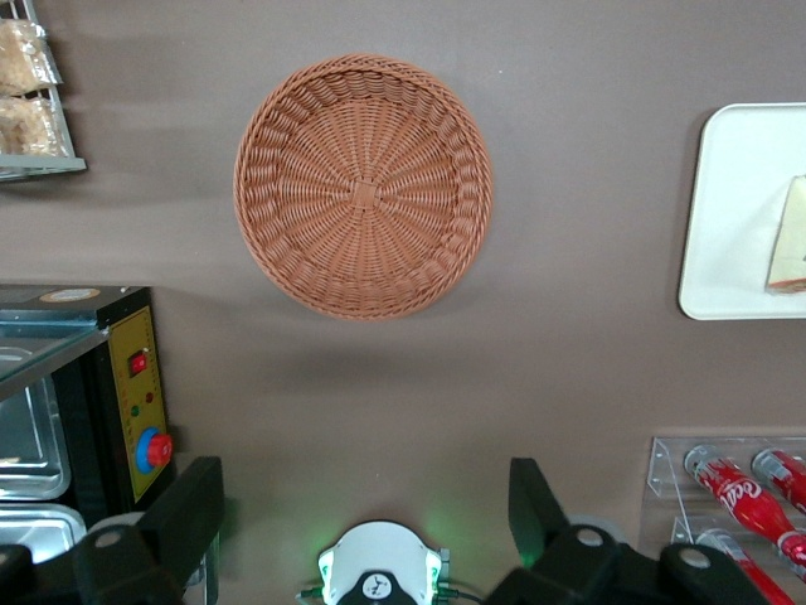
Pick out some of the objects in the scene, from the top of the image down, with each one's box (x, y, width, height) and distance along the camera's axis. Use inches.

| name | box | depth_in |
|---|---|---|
| round wicker basket | [234, 54, 258, 266] | 23.2 |
| packaged bread | [0, 97, 67, 59] | 21.4 |
| white rectangular tray | [679, 103, 127, 217] | 23.3 |
| black and yellow oven | [0, 285, 175, 275] | 22.3 |
| silver metal tray | [0, 347, 72, 153] | 23.9 |
| red soda bottle | [684, 445, 122, 121] | 24.7 |
| silver metal tray | [0, 504, 86, 59] | 23.7 |

